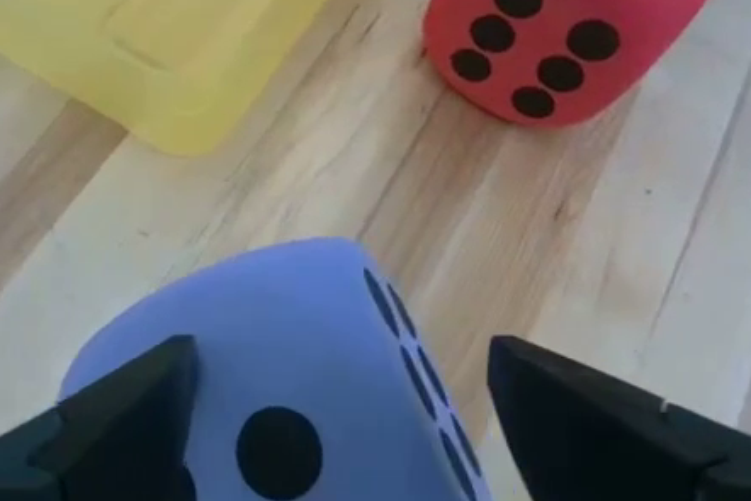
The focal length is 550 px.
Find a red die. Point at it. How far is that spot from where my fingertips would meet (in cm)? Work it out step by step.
Where the fingertips would meet: pixel (350, 358), depth ≈ 11.0 cm
Red die: pixel (551, 21), depth ≈ 18.4 cm
Forward = object depth - fingertip depth = 18.4 - 11.0 = 7.4 cm
Right of the fingertips ≈ 7.5 cm
Down from the fingertips ≈ -10.0 cm
Distance = sqrt(forward^2 + right^2 + down^2) = sqrt(7.4^2 + 7.5^2 + (-10.0)^2) = 14.5 cm
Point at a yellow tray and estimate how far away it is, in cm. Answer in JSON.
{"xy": [157, 33], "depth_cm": 23.0}
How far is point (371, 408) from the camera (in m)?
0.099
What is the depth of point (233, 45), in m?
0.233
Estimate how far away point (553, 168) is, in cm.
23.6
